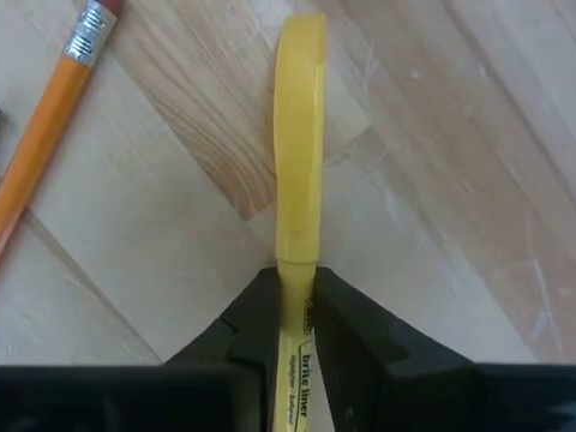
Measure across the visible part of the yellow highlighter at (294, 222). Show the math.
Physical size ≈ 1.1 cm
Edges: (277, 222), (321, 222)
Apparent size = 321 - 277 = 44 px
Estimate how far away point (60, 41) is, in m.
0.092
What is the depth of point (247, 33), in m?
0.093
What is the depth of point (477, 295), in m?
0.107
